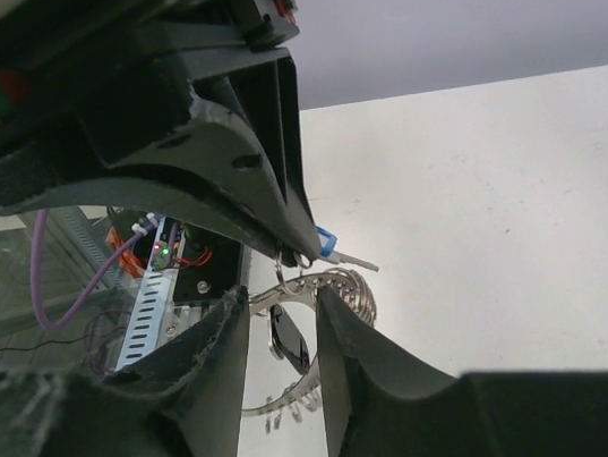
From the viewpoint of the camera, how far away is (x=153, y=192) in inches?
4.45

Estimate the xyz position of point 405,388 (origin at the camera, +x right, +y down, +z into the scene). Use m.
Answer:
(0.016, 0.025, 0.067)

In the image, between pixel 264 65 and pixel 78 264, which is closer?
pixel 264 65

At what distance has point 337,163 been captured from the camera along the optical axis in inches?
22.84

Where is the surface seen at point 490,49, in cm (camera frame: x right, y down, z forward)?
(28.2, -27.0, 68.1)

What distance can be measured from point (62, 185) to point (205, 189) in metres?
0.044

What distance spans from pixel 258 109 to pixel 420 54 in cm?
61.8

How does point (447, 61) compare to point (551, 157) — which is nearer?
point (551, 157)

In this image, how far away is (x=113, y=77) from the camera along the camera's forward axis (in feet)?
0.238

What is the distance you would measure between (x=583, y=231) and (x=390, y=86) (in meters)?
0.387

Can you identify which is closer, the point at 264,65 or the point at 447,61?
the point at 264,65

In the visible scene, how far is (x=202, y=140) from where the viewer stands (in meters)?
0.089

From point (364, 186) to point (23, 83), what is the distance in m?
0.481

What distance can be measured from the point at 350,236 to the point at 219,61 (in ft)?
1.328

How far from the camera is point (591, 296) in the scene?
1.295 ft

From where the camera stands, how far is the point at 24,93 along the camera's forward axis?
0.078 metres

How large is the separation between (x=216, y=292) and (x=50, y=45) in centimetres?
39.5

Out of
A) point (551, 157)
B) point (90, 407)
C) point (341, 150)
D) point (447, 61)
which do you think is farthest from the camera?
point (447, 61)

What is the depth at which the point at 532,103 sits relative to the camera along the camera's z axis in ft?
1.984

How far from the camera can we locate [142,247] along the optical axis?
21.31 inches

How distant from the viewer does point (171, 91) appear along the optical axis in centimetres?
7.3

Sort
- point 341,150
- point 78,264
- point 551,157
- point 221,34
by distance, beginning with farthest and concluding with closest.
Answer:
point 78,264 > point 341,150 > point 551,157 > point 221,34

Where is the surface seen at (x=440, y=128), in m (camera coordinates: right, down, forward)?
(0.182, -0.132, 0.598)
